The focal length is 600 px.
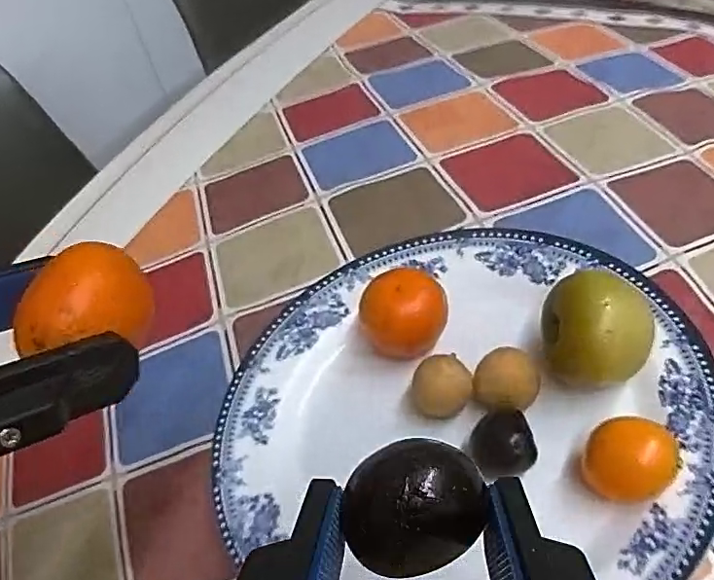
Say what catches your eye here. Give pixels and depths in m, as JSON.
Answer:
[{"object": "green apple", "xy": [596, 327], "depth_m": 0.215}, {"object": "blue-and-white plate", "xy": [288, 403], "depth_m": 0.268}, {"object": "dark round fruit", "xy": [414, 506], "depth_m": 0.105}, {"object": "small dark fruit", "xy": [502, 440], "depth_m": 0.213}]

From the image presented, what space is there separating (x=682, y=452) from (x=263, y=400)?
18.2cm

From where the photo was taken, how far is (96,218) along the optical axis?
447 mm

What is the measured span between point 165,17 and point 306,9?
54.1cm

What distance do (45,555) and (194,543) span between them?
88 mm

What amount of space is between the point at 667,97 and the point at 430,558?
405 mm

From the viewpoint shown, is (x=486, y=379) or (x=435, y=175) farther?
(x=435, y=175)

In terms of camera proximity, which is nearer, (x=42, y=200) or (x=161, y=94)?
(x=42, y=200)

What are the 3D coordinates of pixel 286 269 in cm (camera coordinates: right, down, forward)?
(-4.1, -1.2, 34.5)

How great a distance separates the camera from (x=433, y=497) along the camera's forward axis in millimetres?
105

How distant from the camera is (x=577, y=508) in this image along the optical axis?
0.675 feet

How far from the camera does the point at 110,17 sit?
3.153 ft

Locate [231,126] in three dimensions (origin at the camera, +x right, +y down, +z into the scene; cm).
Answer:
(-10.8, -13.8, 49.0)

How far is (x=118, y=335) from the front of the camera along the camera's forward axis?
139mm

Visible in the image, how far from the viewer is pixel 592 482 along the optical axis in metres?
0.201

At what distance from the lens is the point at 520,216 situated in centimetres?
32.9

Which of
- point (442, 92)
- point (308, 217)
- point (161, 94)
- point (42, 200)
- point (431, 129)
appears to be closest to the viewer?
point (308, 217)

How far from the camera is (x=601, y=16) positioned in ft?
1.672
